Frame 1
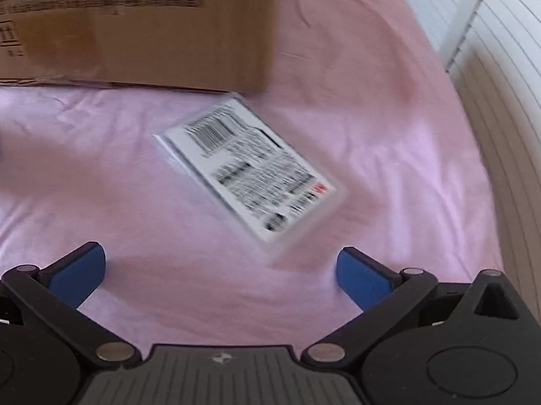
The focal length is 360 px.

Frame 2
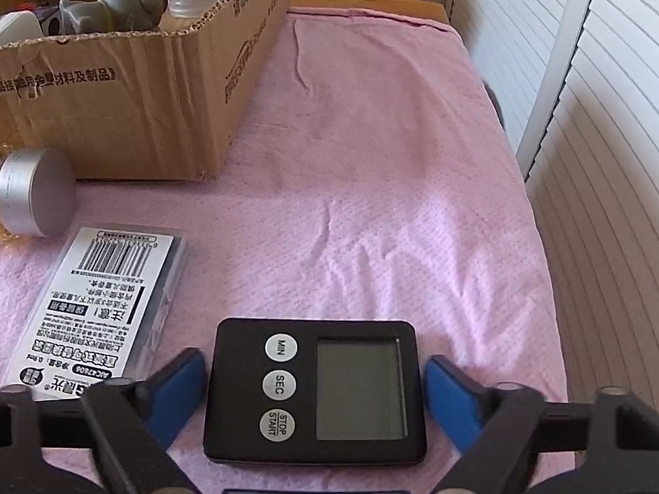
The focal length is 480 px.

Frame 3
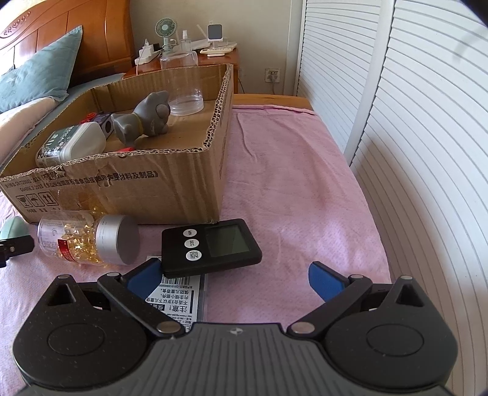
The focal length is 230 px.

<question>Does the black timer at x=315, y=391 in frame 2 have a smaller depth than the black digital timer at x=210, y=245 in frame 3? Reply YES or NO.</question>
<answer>YES</answer>
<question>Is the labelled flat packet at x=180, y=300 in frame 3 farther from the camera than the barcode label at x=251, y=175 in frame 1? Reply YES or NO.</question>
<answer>NO</answer>
